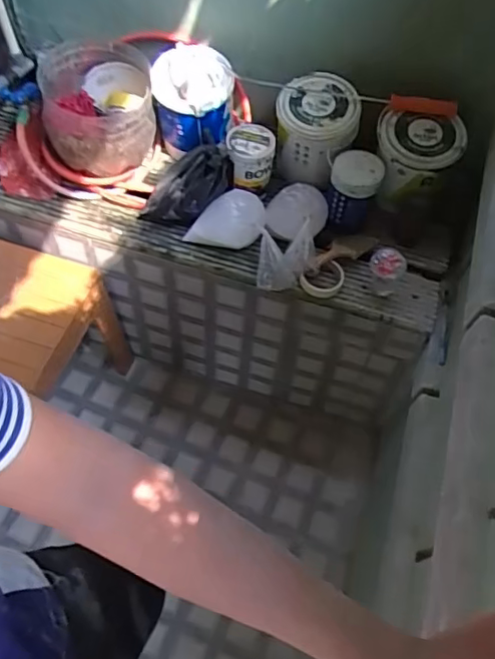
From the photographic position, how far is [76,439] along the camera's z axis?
1.295ft

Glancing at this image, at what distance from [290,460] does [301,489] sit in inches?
3.37

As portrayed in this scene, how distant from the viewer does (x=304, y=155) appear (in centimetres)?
128.8

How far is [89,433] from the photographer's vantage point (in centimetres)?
39.8

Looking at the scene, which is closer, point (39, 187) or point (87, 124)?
point (87, 124)

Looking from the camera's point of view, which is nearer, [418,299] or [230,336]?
[418,299]

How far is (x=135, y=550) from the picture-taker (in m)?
0.409

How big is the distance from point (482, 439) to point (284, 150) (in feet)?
2.640

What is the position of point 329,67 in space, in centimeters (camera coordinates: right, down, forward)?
(17.9, -57.3, 124.4)

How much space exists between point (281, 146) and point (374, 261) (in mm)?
365

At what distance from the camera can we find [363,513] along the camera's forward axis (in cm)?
151.6

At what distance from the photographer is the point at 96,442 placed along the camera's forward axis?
39.9 centimetres

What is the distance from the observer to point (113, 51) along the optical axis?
1.223 m

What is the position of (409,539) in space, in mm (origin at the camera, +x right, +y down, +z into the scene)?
(283, 367, 997)

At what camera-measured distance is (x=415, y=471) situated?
1071 millimetres

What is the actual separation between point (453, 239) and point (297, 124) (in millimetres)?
444

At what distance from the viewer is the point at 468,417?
860mm

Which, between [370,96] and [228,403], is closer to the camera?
[370,96]

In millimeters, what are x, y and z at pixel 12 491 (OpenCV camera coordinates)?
(-158, 109, 385)

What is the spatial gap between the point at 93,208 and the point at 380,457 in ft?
3.206

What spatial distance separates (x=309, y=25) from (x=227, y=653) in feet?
4.720

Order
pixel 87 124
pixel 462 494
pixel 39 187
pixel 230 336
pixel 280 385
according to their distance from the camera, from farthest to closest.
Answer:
pixel 280 385 → pixel 230 336 → pixel 39 187 → pixel 87 124 → pixel 462 494

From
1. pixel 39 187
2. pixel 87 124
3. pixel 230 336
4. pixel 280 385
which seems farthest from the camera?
pixel 280 385
